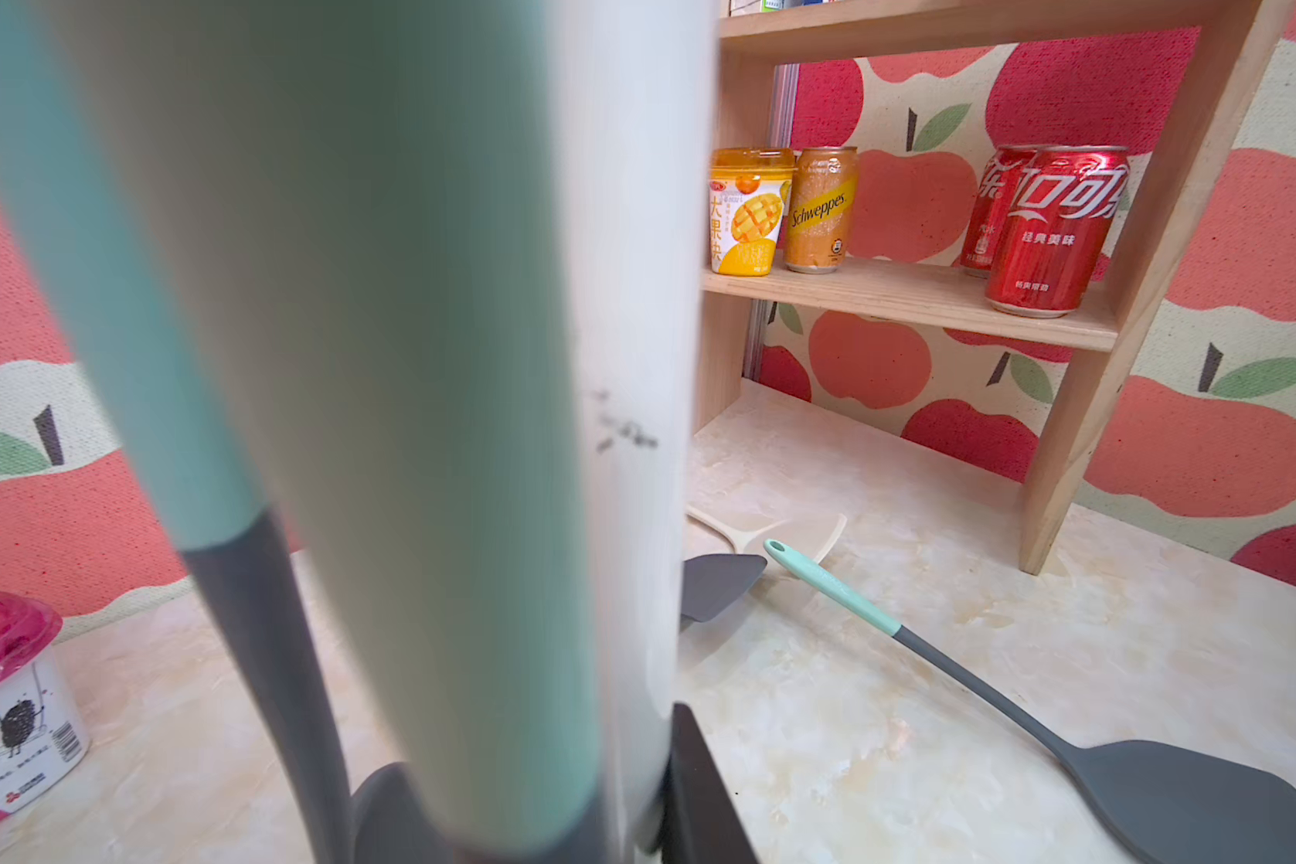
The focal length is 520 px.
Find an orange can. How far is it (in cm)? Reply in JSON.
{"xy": [822, 209], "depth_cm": 53.0}
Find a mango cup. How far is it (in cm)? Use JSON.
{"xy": [750, 213], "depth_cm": 52.5}
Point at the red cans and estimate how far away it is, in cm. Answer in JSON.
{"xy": [1049, 232], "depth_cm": 38.9}
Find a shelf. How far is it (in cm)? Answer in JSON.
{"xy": [915, 294], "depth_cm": 49.7}
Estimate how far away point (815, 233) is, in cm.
54.2
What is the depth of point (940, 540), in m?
0.519
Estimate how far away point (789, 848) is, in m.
0.293
